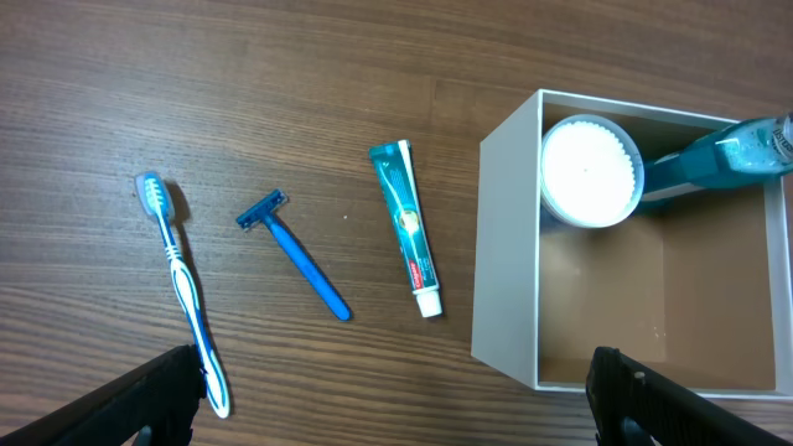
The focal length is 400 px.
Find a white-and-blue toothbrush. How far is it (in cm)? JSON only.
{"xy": [153, 192], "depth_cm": 28.5}
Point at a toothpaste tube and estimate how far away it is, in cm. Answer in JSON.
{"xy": [389, 155], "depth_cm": 33.1}
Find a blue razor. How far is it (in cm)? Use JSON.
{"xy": [260, 212], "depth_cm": 30.5}
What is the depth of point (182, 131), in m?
0.317
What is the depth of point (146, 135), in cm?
31.2
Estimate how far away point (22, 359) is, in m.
0.277
